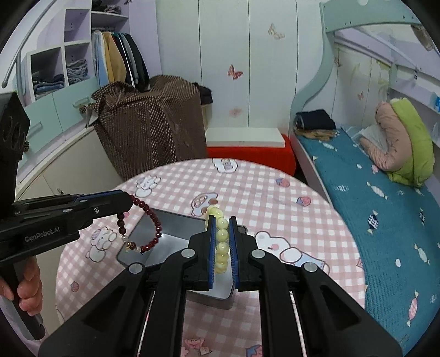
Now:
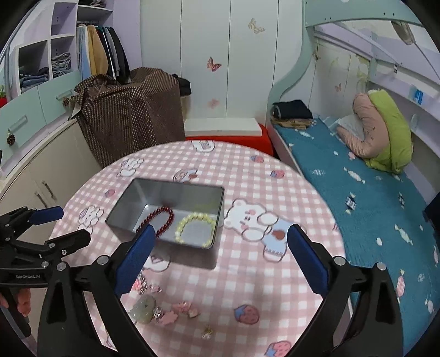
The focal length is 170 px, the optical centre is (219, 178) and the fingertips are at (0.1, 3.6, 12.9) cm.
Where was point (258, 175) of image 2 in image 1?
[283, 202]
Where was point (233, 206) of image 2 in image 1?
[256, 240]
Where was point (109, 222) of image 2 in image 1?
[119, 258]
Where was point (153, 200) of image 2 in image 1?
[169, 230]
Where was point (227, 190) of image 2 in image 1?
[250, 221]
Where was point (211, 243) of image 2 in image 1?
[230, 294]
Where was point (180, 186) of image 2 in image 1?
[197, 221]
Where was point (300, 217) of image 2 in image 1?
[324, 253]
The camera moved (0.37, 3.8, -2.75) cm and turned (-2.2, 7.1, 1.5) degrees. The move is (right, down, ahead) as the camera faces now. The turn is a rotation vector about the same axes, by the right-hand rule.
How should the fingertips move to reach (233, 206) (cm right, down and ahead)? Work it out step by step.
Match in image 1: (256, 240)
Lens distortion: too large to triangulate
Estimated depth ≈ 28.6 cm
Right of the camera = (x − centre x) × depth / focal length = (233 − 219) × 28.6 / 170 = 2.4 cm
Down from the camera = (y − centre y) × depth / focal length = (206 − 178) × 28.6 / 170 = 4.7 cm
From the fingertips = (right, down, depth) − fingertips = (2.4, 4.7, 28.6) − (0.1, 3.6, 12.9) = (2.3, 1.1, 15.7) cm
Between the fingers? no
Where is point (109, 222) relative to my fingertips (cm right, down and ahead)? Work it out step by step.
Match in image 1: (119, 258)
Lens distortion: too large to triangulate
Estimated depth ≈ 18.3 cm
Right of the camera ≈ -14.4 cm
Down from the camera ≈ 5.7 cm
From the fingertips = (right, down, depth) − fingertips = (-14.4, 5.7, 18.3) − (0.1, 3.6, 12.9) = (-14.5, 2.1, 5.4) cm
Between the fingers? no
